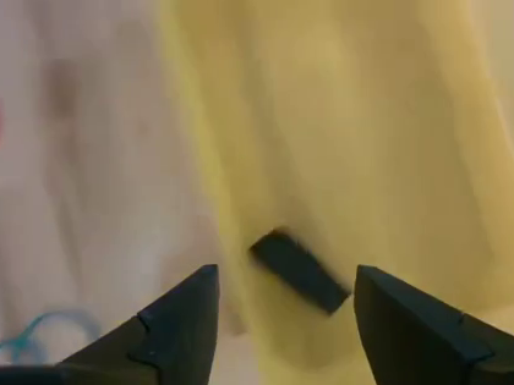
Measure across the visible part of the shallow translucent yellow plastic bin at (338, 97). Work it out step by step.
Physical size ≈ 17.6 cm
Edge pixels: (220, 232), (512, 159)
Size in the image = sqrt((512 - 220)^2 + (232 - 159)^2) = 301 px
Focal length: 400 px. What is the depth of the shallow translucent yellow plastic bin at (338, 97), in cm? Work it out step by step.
Depth = focal length * physical size / size in the image = 400 * 17.6 / 301 = 23.4 cm
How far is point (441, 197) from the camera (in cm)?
22.9
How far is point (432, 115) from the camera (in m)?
0.232
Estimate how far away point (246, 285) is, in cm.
22.3
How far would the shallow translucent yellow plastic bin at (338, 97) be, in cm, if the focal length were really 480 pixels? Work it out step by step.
Depth = focal length * physical size / size in the image = 480 * 17.6 / 301 = 28.1 cm
